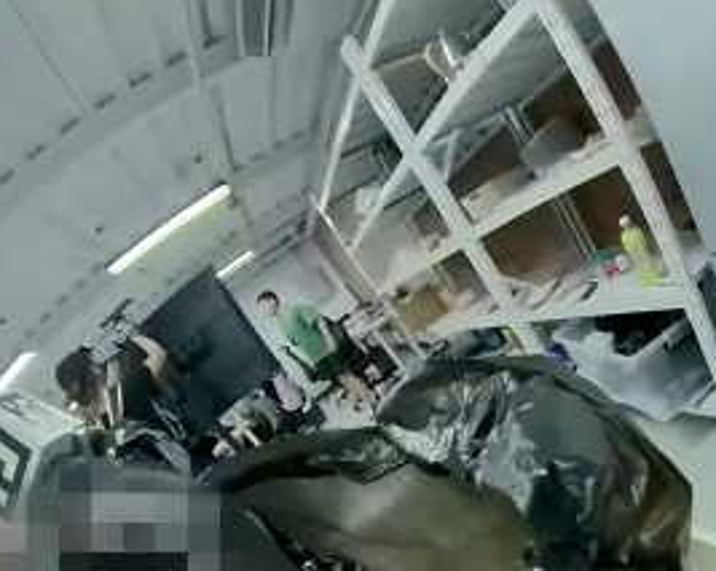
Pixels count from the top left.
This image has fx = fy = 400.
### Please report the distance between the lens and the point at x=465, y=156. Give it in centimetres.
255.3 cm from the camera.

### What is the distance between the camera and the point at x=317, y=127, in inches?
Looks like 195.5 in.

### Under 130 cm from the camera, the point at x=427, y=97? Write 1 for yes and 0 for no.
0

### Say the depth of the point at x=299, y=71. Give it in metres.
Maybe 3.744 m.

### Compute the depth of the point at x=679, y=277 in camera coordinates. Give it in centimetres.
83.2 cm or so.

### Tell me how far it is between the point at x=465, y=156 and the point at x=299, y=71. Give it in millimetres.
They're about 1997 mm apart.

